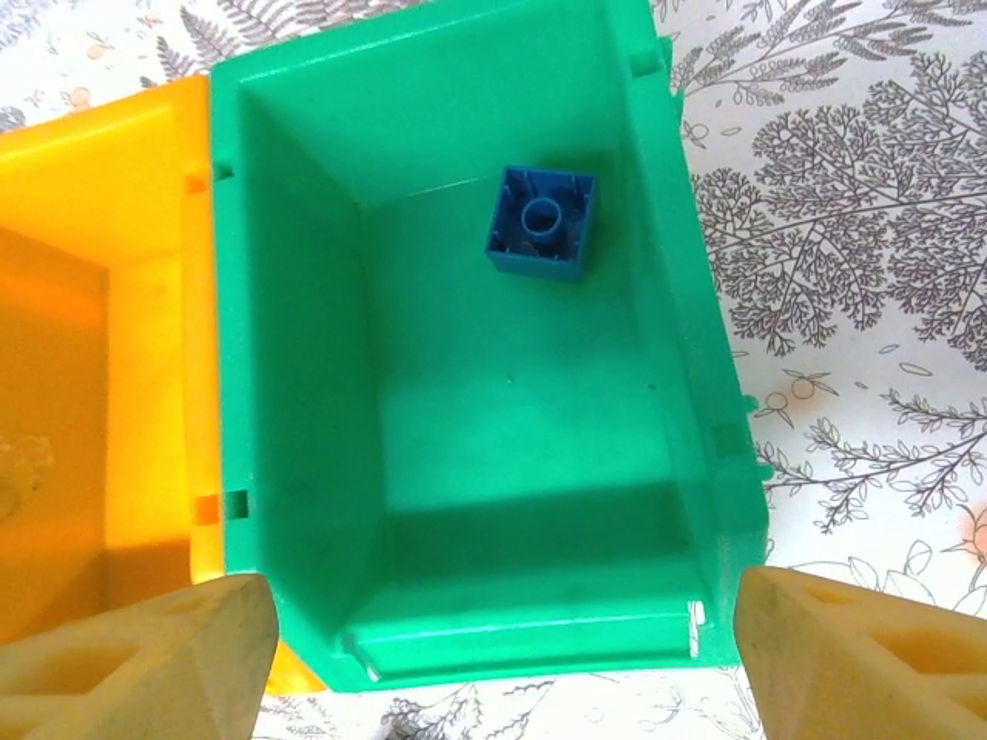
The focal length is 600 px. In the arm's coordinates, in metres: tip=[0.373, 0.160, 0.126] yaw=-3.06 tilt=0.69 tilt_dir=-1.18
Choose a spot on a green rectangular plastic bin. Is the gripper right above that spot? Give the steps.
Green rectangular plastic bin: pixel (295, 386)
Spot straight below the gripper: (583, 546)
Offset right in the image ≈ -0.069 m
Offset up in the image ≈ 0.047 m
Image right, in the arm's axes = (cos(yaw), sin(yaw)) = (cos(-3.06), sin(-3.06)) = (-0.997, -0.082)
Image up, in the arm's axes = (-sin(yaw), cos(yaw)) = (0.082, -0.997)
Move = offset right × image right + offset up × image up = -0.069 × (-0.997, -0.082) + 0.047 × (0.082, -0.997) = (0.073, -0.041) m
Goal = tip + move = (0.373, 0.160) + (0.073, -0.041) = (0.446, 0.119) m
Distance to move = √(0.073² + (-0.041)²) = 0.084 m
Lined up (within 0.02 m)? 0.084 ≥ 0.02, so no
